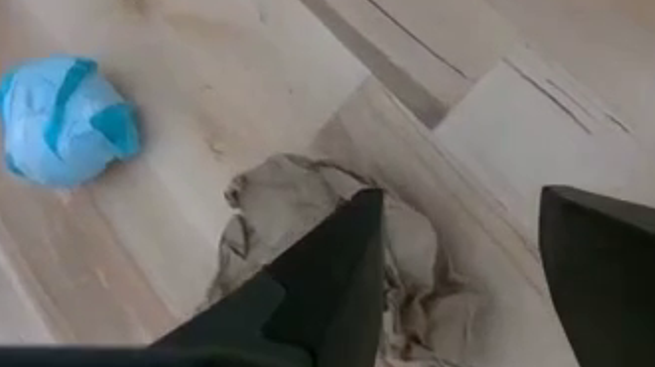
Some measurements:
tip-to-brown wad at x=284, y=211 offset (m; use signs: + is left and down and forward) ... (+0.05, +0.05, +0.08)
